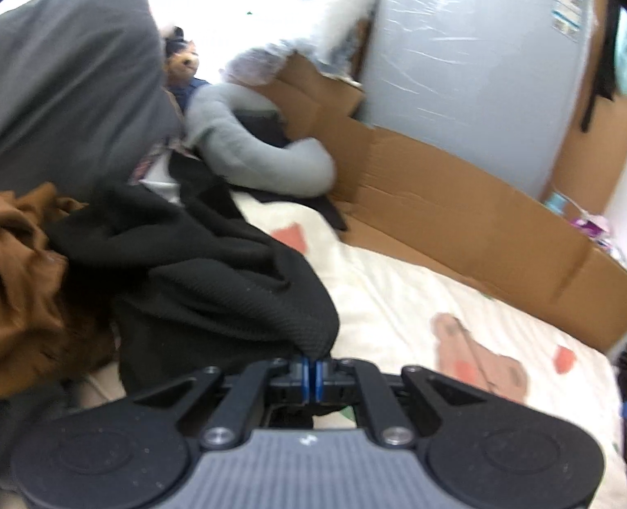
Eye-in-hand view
the point at column 556, row 304 depth from viewpoint: 19.5 inches
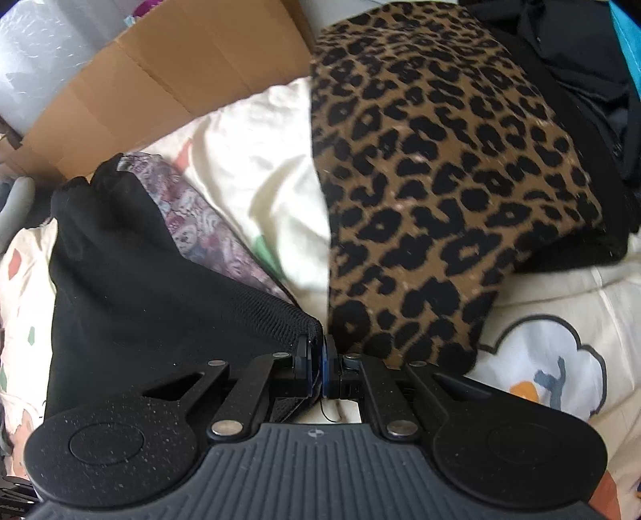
the point at column 394, row 126 depth from viewpoint: 6.8 inches
